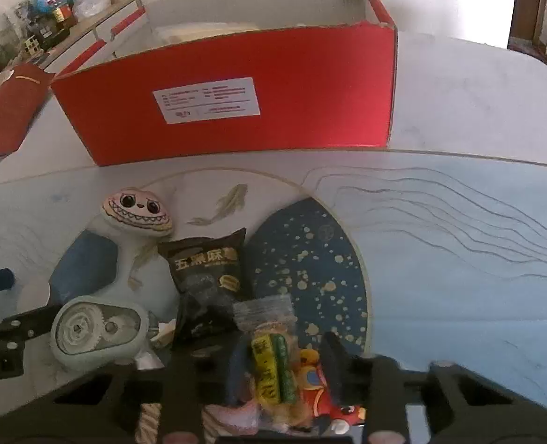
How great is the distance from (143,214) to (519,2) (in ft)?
10.214

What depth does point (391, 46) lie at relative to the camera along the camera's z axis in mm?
198

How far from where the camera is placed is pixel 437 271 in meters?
0.195

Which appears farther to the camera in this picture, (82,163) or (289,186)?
(82,163)

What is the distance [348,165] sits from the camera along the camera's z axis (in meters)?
0.264

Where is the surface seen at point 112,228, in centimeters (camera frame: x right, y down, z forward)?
(-13.2, 0.3, 26.5)

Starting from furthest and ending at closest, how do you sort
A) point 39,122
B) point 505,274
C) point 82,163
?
point 39,122, point 82,163, point 505,274

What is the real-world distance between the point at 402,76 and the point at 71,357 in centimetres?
40.0

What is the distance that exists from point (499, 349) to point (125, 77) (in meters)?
0.313

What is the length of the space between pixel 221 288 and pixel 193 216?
0.090 meters

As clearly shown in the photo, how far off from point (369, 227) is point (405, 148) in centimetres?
9.0

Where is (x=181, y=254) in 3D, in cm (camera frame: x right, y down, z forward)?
(-5.4, 1.9, 19.8)

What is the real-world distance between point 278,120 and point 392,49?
10.2 cm

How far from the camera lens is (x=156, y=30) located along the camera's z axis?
0.395 m

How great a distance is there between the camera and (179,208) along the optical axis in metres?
0.264

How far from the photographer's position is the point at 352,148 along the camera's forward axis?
275 mm

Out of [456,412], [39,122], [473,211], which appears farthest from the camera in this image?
[39,122]

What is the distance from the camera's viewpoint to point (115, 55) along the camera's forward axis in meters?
0.327

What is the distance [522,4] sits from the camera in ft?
5.976

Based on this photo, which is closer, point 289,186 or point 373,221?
point 373,221

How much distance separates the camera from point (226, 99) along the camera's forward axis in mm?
250

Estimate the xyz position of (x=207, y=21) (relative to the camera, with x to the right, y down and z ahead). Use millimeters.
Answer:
(-84, -256, 386)

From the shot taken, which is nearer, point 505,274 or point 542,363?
point 542,363
